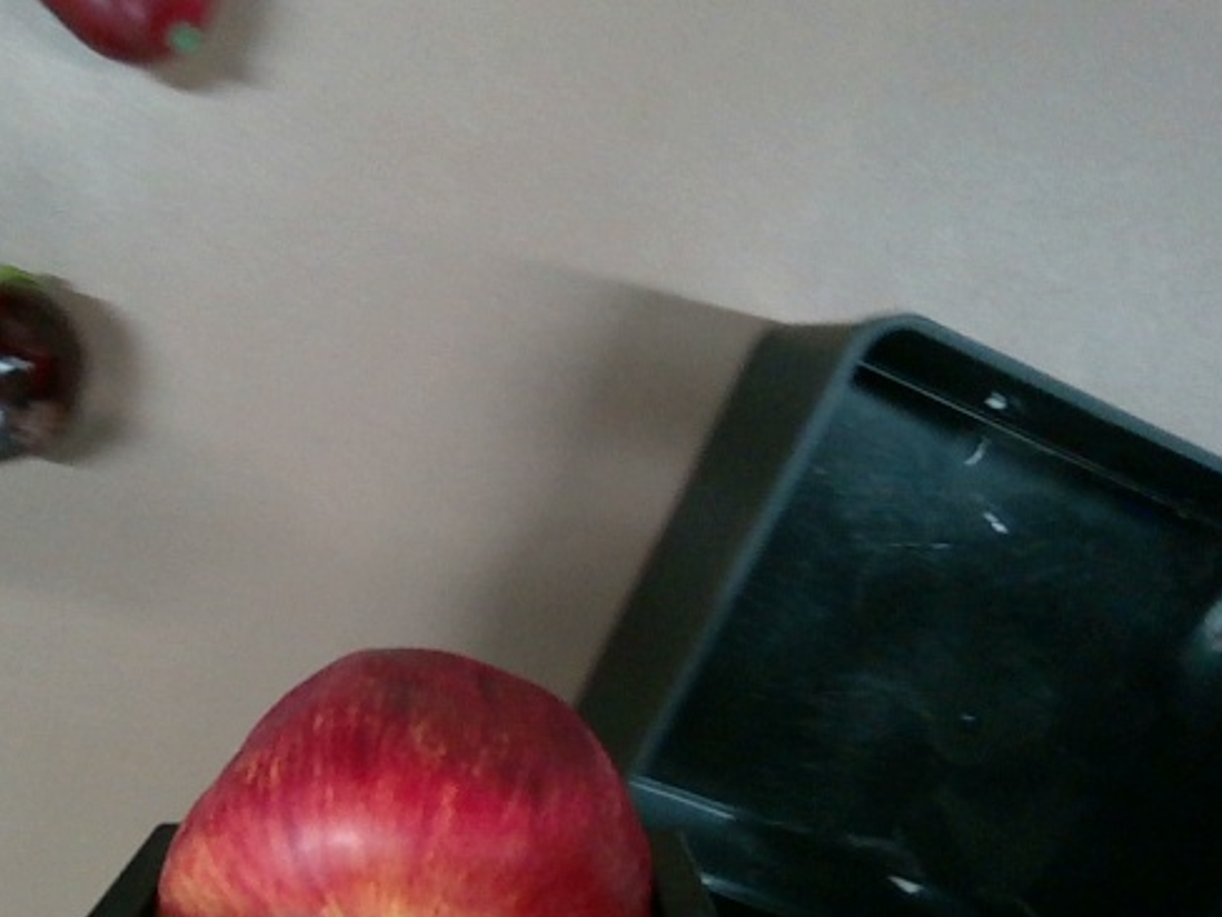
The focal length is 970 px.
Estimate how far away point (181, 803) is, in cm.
39.8
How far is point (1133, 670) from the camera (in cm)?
38.5
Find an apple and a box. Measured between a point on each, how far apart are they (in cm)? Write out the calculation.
Apple: at (406, 883), depth ≈ 11.4 cm
Box: at (935, 665), depth ≈ 38.3 cm
Difference across the image ≈ 19.0 cm
Depth difference = 38.3 - 11.4 = 26.9 cm
Distance = √(difference across the image² + depth difference²) = √(19.0² + 26.9²) = 32.9 cm
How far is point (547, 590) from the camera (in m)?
0.374
